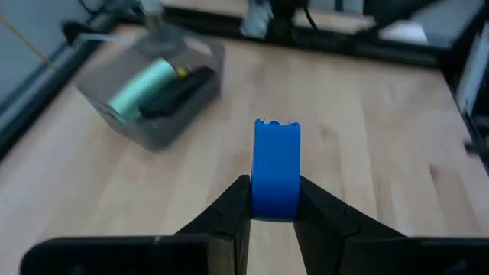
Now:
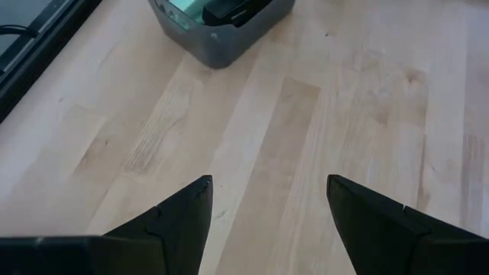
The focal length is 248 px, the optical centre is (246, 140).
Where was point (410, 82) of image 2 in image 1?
[324, 138]
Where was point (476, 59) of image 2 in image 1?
[370, 112]
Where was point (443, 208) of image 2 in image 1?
hidden
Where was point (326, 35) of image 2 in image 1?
[250, 109]
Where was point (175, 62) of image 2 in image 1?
[120, 150]
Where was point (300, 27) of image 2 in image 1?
[229, 105]
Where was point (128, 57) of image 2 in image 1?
[77, 152]
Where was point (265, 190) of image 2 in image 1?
hidden
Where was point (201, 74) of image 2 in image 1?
[145, 157]
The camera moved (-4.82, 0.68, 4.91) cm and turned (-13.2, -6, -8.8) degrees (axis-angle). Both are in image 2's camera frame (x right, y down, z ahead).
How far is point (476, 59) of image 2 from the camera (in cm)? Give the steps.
Match in image 1: (370, 112)
Lens distortion: small
Without the rotation = (370, 112) rotated by (13.2, 6, 8.8) degrees = (419, 72)
Disparity in x = 419 - 476 = -57 px
Pixels from centre = 419 - 246 = 173 px
Depth = (focal length * move right - pixels from centre * move ahead) / disparity = (248 * (-4.82) - 173 * 4.91) / (-57) = (-1195.36 - 849.43) / (-57) = -2044.79 / (-57) = 35.9 cm
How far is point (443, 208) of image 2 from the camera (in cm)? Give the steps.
Match in image 1: hidden, so can't triangulate
Estimated depth: about 27.4 cm
